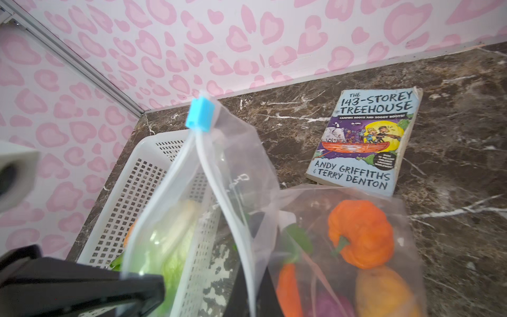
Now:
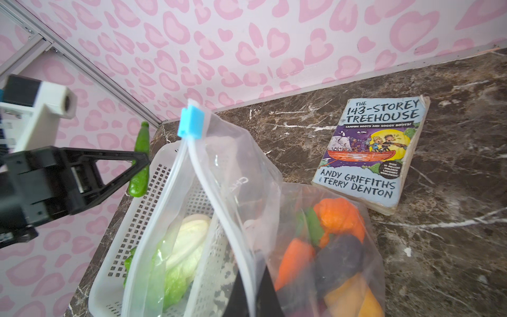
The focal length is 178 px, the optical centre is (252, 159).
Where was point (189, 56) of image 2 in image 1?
[175, 39]
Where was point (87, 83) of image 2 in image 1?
[57, 65]
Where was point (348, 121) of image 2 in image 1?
[342, 112]
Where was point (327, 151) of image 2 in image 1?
[321, 142]
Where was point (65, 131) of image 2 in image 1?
[30, 117]
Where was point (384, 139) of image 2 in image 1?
[378, 131]
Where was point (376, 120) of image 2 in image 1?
[370, 112]
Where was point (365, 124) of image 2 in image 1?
[359, 115]
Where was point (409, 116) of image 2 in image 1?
[402, 107]
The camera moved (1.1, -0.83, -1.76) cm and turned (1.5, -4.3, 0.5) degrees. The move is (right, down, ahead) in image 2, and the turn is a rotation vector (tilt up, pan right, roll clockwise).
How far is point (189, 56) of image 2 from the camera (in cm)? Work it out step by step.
Match in image 1: (175, 39)
Lens distortion: small, but non-square pixels can throw off triangulation
Depth ≈ 51.5 cm
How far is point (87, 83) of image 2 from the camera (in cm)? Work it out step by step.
Match in image 1: (57, 65)
Lens distortion: small, but non-square pixels can throw off triangulation
Depth ≈ 62.9 cm
